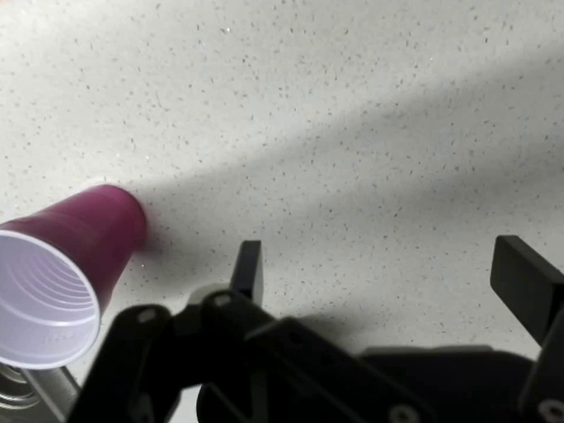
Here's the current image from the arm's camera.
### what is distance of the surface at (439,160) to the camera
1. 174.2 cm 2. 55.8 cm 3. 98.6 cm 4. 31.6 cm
4

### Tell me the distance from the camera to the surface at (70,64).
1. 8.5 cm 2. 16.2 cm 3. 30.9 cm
3

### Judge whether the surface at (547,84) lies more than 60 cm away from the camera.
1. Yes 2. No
2

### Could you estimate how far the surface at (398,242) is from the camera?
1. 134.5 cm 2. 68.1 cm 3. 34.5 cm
3

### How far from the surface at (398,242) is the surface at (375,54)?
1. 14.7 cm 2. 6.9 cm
1

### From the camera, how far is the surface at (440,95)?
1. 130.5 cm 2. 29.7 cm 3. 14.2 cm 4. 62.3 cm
2

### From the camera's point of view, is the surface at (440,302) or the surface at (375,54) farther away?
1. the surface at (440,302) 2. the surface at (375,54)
1

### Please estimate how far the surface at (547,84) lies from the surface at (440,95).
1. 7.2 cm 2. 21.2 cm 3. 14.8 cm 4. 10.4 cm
1

